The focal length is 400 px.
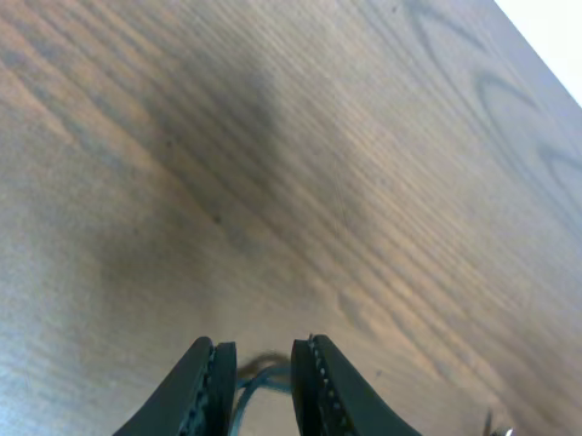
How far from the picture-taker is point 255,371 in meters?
0.202

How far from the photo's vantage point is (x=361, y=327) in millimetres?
243

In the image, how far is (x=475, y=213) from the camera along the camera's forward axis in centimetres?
32.0

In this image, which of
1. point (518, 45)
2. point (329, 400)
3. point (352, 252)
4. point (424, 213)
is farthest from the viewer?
point (518, 45)

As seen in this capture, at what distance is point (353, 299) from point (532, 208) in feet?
0.729

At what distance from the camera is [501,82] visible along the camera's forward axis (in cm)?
36.9

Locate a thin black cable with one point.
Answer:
(254, 388)

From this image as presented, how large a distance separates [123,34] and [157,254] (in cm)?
11.2

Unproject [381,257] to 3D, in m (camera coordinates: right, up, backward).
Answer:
(0.058, -0.026, -0.260)

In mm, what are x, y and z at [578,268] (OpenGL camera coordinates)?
(272, -48, -392)

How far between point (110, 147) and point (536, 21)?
0.412 metres

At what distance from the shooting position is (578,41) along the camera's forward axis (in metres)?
0.394

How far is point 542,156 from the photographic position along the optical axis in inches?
15.24

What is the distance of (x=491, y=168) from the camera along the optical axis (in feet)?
1.118

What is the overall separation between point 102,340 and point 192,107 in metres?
0.123

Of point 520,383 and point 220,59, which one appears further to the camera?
point 520,383

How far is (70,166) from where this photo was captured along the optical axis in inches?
6.65

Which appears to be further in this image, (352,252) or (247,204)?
(352,252)
